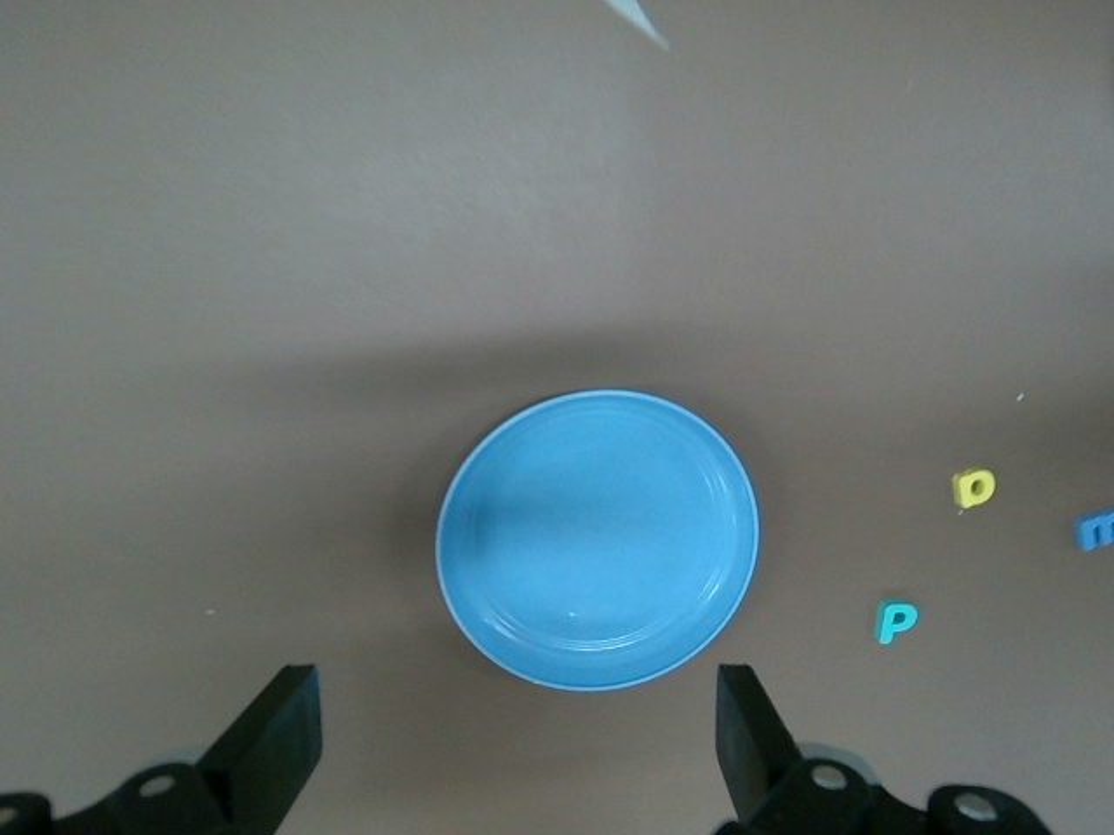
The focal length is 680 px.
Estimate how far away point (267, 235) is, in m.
0.367
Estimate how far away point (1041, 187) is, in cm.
41.6
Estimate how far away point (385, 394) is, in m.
0.395
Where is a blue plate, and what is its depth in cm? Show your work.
Position in the image: (597, 529)
Edge pixels: (437, 540), (758, 540)
Apparent span = 758 - 437 = 321 px
Actual span ≈ 19.6 cm
Depth = focal length * actual span / apparent span = 680 * 19.6 / 321 = 41.5 cm
